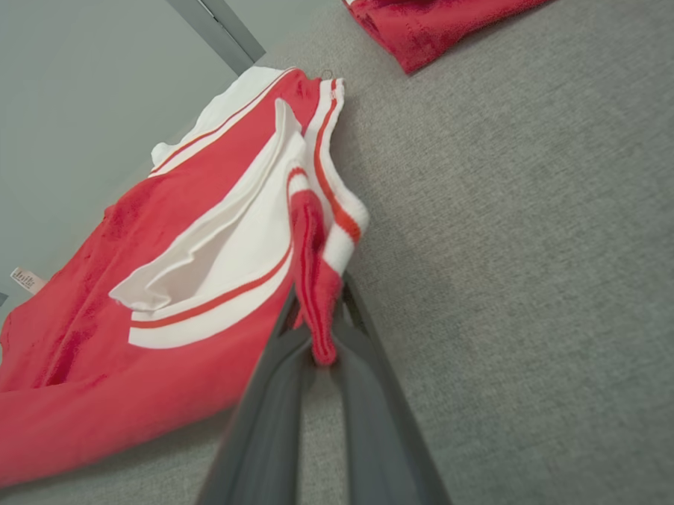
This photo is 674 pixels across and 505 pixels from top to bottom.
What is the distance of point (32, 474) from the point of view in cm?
18.9

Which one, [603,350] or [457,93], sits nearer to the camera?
[603,350]

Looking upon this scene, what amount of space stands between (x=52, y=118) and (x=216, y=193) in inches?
26.73

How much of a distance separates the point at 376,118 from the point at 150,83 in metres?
0.638

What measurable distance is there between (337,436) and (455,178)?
10.4 cm

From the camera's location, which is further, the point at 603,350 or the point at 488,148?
the point at 488,148

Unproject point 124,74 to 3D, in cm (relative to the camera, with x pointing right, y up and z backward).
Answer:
(-38.5, 32.4, -62.8)

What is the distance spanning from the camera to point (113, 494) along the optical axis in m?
0.183

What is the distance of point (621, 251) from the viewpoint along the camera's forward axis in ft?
0.349

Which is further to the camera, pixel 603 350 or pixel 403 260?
pixel 403 260

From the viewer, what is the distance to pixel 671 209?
104 mm

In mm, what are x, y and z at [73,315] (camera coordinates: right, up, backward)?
(-202, -48, -265)

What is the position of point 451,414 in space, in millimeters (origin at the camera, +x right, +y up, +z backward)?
(34, -49, -113)

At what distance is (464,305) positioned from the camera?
0.123 metres

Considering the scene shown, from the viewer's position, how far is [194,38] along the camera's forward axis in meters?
0.613

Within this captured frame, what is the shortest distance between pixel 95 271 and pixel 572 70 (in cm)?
31.9

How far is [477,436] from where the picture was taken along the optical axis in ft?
0.355

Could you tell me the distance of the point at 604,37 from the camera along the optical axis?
0.452ft

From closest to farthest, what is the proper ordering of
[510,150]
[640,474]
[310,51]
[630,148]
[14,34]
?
[640,474] < [630,148] < [510,150] < [310,51] < [14,34]

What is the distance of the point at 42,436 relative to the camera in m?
0.185

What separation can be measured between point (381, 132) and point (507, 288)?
0.097 metres

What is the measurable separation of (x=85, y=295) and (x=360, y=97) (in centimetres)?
25.0

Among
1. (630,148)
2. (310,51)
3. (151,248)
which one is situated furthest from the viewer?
(310,51)
